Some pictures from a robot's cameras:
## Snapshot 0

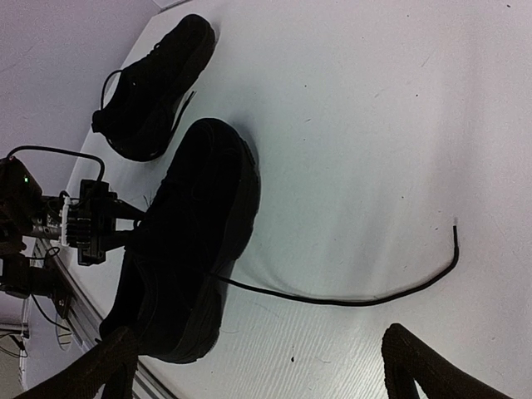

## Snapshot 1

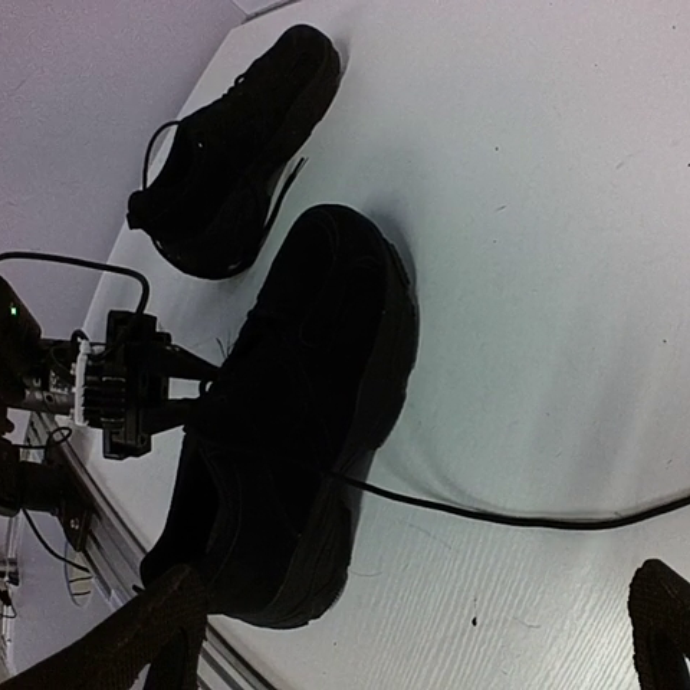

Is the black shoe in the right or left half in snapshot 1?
Left
